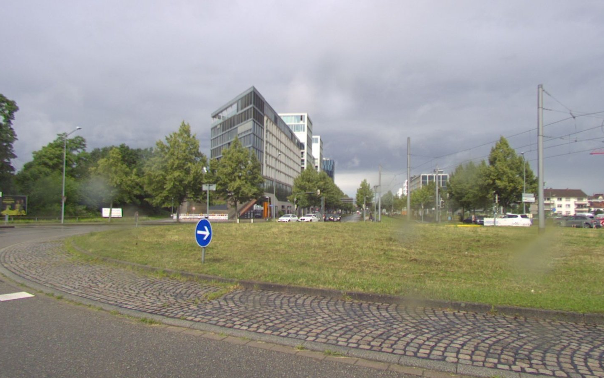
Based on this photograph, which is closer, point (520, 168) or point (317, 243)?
point (317, 243)

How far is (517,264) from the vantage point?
29.9 feet

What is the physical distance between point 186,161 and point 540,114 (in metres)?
42.4

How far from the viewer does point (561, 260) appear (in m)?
10.1

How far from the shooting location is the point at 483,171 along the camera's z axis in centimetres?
7244

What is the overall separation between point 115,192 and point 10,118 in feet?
54.9

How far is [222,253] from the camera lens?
10.9 meters

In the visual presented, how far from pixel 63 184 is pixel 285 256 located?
2487 inches

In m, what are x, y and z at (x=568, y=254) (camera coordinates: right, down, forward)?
(7.02, 1.69, 11.06)

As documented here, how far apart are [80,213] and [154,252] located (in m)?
64.4

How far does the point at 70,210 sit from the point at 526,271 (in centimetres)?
6479

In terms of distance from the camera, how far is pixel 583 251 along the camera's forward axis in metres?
11.8

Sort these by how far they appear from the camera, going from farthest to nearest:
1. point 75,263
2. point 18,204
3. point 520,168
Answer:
1. point 520,168
2. point 18,204
3. point 75,263

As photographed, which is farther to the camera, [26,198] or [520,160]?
[520,160]

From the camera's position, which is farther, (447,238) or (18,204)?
(18,204)

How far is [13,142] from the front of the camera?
218 feet

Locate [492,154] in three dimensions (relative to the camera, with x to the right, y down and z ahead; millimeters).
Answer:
(33356, -5881, 73274)

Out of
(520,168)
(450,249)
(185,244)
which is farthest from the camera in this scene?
(520,168)

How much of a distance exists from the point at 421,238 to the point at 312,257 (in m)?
7.42

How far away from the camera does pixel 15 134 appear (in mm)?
68040

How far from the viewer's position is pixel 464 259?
958 centimetres

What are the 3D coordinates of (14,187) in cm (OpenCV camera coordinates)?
(-3743, -18, 5426)

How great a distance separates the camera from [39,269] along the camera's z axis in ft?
29.6
